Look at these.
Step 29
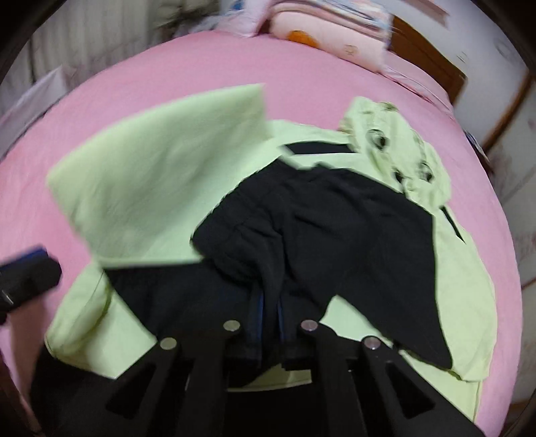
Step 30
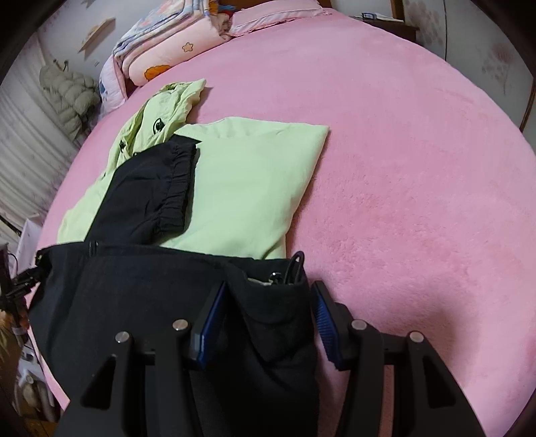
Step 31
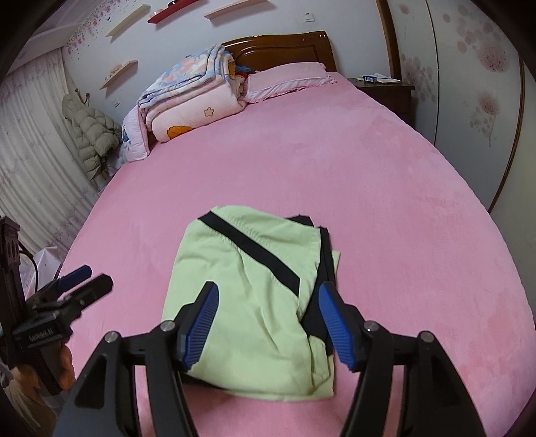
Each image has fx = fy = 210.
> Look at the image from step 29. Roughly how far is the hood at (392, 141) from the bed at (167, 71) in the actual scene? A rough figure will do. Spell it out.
Fifty-four centimetres.
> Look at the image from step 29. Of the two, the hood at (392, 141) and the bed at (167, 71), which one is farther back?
The bed.
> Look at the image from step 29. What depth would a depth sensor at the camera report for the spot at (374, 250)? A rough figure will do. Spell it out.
Eighteen centimetres.
